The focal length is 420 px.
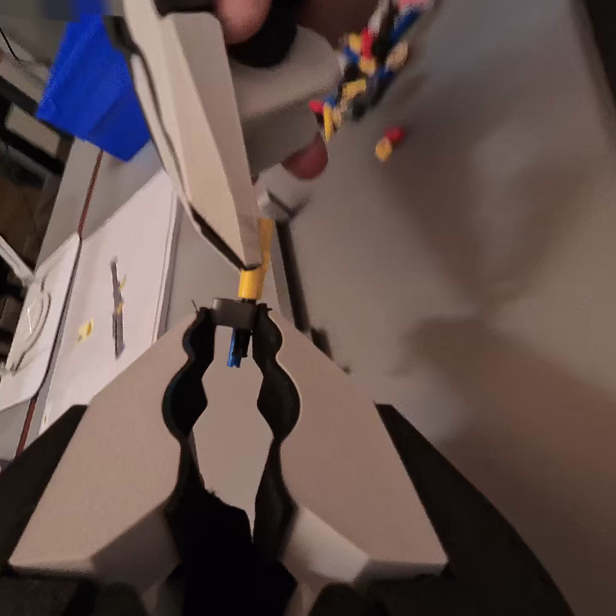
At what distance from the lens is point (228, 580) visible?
177 mm

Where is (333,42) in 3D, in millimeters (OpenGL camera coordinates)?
(5, 99, -182)

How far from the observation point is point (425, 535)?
0.224ft

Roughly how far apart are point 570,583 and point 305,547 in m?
0.096

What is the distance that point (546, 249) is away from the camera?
167mm

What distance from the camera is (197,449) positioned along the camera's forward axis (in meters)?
0.228

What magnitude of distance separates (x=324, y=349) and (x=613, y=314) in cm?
10.4

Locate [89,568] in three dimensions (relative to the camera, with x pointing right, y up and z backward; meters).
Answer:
(-0.033, -0.039, -0.053)

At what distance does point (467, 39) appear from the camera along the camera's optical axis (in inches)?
9.24

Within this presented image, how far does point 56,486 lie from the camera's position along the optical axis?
65 mm

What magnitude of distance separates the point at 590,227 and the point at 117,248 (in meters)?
0.383

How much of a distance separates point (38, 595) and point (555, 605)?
0.238 ft

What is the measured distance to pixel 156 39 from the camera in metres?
0.118

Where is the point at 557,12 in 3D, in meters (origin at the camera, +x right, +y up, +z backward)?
(0.093, 0.114, -0.209)

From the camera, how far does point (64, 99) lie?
0.416 meters

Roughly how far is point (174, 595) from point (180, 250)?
0.805 feet

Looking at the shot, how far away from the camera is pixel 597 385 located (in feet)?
0.458

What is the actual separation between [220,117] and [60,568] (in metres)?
0.111
